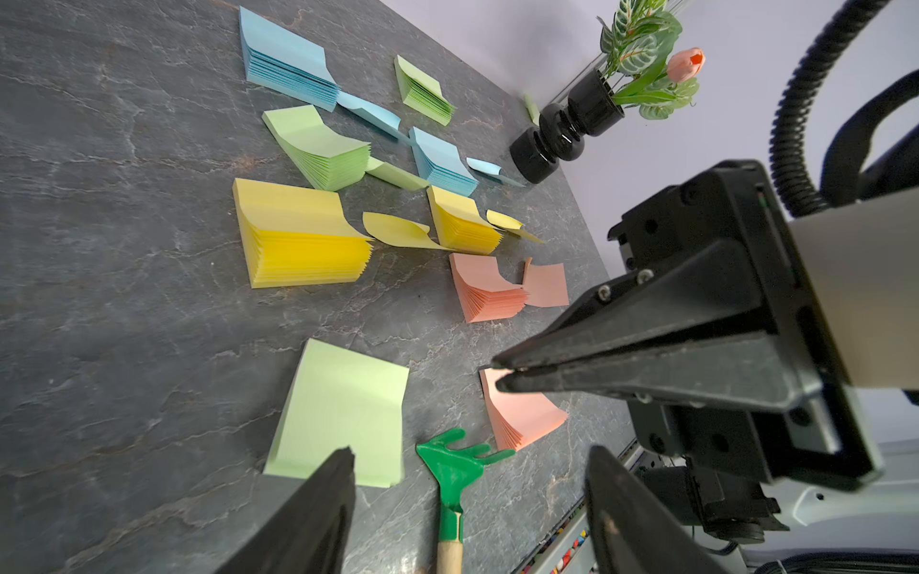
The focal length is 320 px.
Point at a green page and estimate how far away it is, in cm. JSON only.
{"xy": [342, 409], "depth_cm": 20.9}
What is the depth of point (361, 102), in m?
0.359
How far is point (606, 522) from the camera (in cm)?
8.2
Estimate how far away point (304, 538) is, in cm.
6.8
